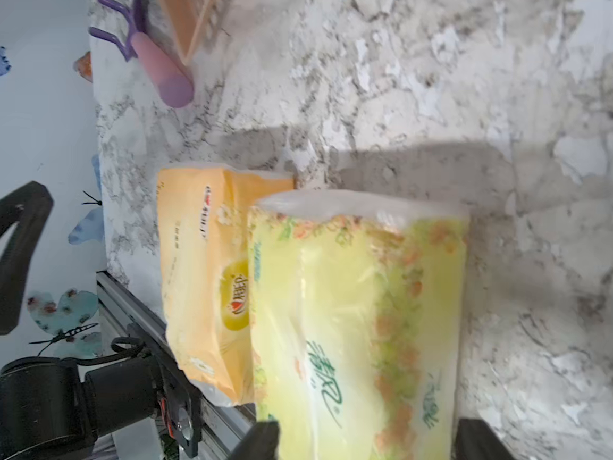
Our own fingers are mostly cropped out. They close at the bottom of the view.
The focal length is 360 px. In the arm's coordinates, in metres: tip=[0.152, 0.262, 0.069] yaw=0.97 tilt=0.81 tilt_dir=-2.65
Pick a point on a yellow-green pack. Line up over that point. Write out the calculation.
Yellow-green pack: at (359, 333)
Going straight down, the gripper lands at: (415, 405)
Error right in the picture ~ -0.015 m
Error up in the picture ~ 0.021 m
Picture right, in the arm's axes = (cos(yaw), sin(yaw)) = (cos(0.97), sin(0.97)) = (0.565, 0.825)
Picture up, in the arm's axes = (-sin(yaw), cos(yaw)) = (-0.825, 0.565)
Move = error right * picture right + error up * picture up = -0.015 * (0.565, 0.825) + 0.021 * (-0.825, 0.565) = (-0.026, -0.001) m
New position = tip + move = (0.152, 0.262) + (-0.026, -0.001) = (0.126, 0.261) m
Distance to move = sqrt((-0.026)**2 + (-0.001)**2) = 0.026 m
Lined up already (within 0.02 m)? 0.026 >= 0.02, so no
